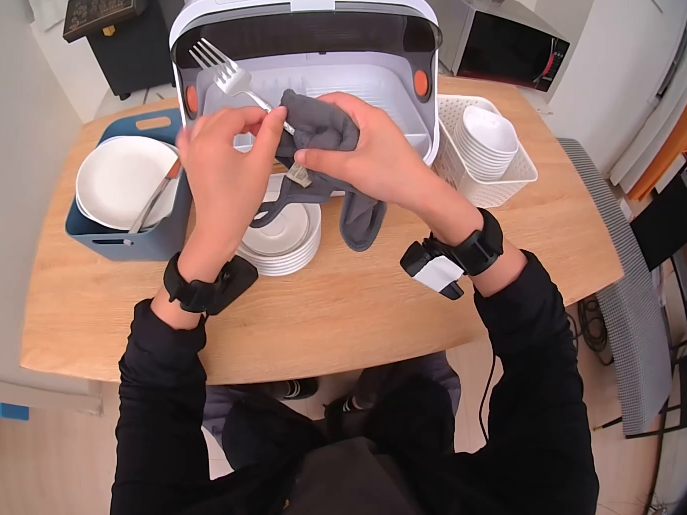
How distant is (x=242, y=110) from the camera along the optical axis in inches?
8.94

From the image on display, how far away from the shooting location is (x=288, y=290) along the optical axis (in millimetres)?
397

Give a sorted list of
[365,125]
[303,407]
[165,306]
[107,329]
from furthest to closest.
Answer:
1. [303,407]
2. [107,329]
3. [165,306]
4. [365,125]

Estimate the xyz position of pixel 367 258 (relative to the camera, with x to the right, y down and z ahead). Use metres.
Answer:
(0.034, 0.002, 0.424)

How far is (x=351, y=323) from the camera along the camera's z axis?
38.6 centimetres

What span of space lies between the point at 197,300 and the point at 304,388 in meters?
0.840

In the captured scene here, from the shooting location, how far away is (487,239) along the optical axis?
9.18 inches

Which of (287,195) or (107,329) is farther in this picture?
(107,329)

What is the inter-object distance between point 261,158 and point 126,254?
0.811 ft

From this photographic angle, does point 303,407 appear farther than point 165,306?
Yes

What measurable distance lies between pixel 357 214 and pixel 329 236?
97 millimetres

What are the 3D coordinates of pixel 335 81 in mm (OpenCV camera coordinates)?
(-5, -338, 522)

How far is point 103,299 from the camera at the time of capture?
1.140 ft

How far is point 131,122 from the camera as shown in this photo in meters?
0.406

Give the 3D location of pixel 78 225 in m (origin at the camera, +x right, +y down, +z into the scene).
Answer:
(-0.355, -0.038, 0.299)

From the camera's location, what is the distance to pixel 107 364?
1.055 ft

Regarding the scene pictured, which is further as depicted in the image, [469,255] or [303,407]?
[303,407]

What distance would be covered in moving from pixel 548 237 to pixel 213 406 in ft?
2.424

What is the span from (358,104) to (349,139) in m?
0.031

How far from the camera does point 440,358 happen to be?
71.8cm

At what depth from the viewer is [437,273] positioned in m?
0.272

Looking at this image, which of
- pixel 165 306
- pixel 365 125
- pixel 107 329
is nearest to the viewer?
pixel 365 125

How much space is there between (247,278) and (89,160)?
1.081ft
